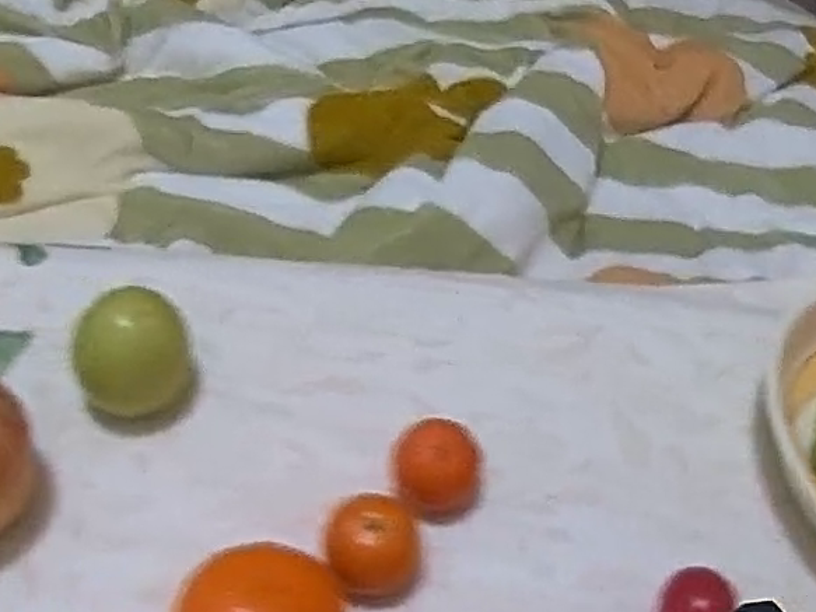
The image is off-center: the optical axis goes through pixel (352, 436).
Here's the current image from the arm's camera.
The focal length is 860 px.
[request] Determine the 3D coordinates of the green apple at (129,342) in the camera frame, defined as x right, y down, z forward, and express them in cm.
[reply] (-9.1, -0.5, 34.2)
